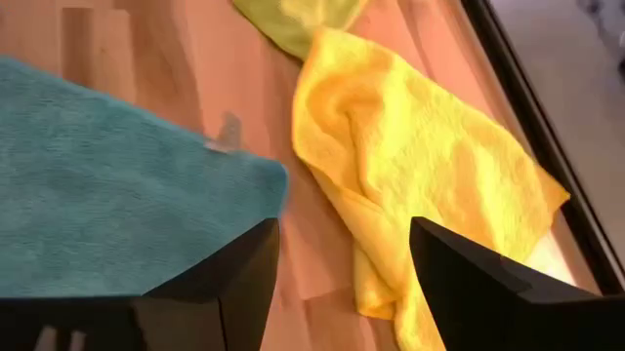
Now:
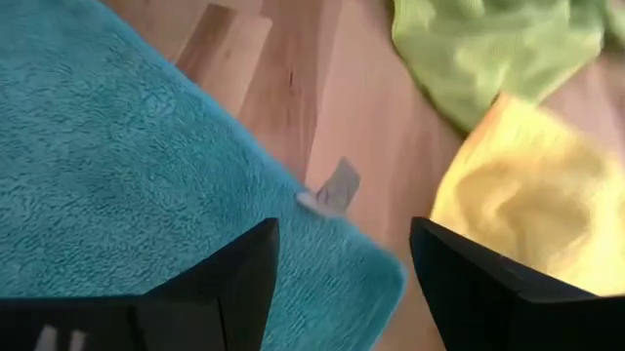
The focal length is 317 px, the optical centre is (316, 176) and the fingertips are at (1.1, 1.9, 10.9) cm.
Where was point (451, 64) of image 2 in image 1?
[283, 12]
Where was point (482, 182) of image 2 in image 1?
[321, 94]
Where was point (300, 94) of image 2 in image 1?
[177, 67]
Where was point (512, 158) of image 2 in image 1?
[335, 72]
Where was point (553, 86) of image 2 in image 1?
[358, 8]
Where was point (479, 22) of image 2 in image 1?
out of view
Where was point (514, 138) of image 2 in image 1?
[333, 58]
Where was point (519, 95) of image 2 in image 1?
[335, 21]
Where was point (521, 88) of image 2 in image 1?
[337, 16]
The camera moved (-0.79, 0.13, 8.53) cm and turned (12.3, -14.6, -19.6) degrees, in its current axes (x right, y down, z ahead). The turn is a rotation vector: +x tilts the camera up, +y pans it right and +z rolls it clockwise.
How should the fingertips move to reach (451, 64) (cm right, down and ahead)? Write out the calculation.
In image 1: (283, 12)
Lens distortion: small
With the camera's turn undone = (283, 12) rotated by (-12.3, 14.6, 19.6) degrees = (405, 99)
Shift in x = 405 − 451 = -46 px
Pixels from centre = 405 − 316 = 89 px
Depth = (focal length × move right − pixels from centre × move ahead) ÷ shift = (317 × (-0.79) − 89 × 8.53) ÷ (-46) = (-250.43 − 759.17) ÷ (-46) = -1009.6 ÷ (-46) = 21.9 cm
Right of the camera = (x − centre x) × depth ÷ focal length = (451 − 316) × 21.9 ÷ 317 = 9.3 cm
Down from the camera = (y − centre y) × depth ÷ focal length = (64 − 176) × 21.9 ÷ 317 = -7.7 cm
Offset = (right, down, depth) − fingertips = (9.3, -7.7, 21.9) − (1.1, 1.9, 10.9) = (8.2, -9.6, 11.0) cm
Is that point where the fingertips would close? no
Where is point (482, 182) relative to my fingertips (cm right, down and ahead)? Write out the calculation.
In image 1: (321, 94)
Lens distortion: small
With the camera's turn undone = (321, 94) rotated by (-12.3, 14.6, 19.6) degrees = (418, 181)
Shift in x = 418 − 482 = -64 px
Pixels from centre = 418 − 316 = 102 px
Depth = (focal length × move right − pixels from centre × move ahead) ÷ shift = (317 × (-0.79) − 102 × 8.53) ÷ (-64) = (-250.43 − 870.06) ÷ (-64) = -1120.49 ÷ (-64) = 17.5 cm
Right of the camera = (x − centre x) × depth ÷ focal length = (482 − 316) × 17.5 ÷ 317 = 9.2 cm
Down from the camera = (y − centre y) × depth ÷ focal length = (182 − 176) × 17.5 ÷ 317 = 0.3 cm
Offset = (right, down, depth) − fingertips = (9.2, 0.3, 17.5) − (1.1, 1.9, 10.9) = (8.1, -1.6, 6.6) cm
Is that point where the fingertips would close? no
